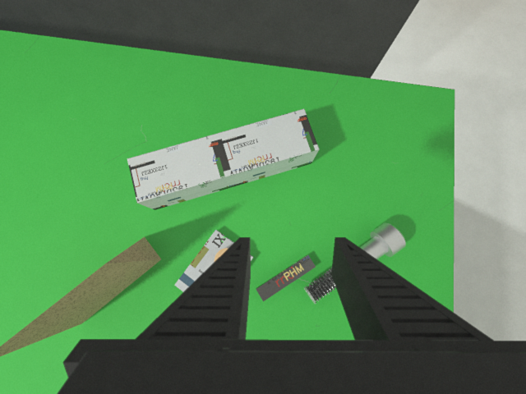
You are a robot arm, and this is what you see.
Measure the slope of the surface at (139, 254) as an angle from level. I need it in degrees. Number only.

90

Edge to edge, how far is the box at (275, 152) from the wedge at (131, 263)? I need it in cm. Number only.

3.1

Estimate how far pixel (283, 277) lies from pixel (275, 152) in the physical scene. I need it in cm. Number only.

13.0

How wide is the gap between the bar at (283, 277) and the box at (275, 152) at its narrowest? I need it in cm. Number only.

9.7

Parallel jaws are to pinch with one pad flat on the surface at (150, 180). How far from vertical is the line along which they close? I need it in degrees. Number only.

0

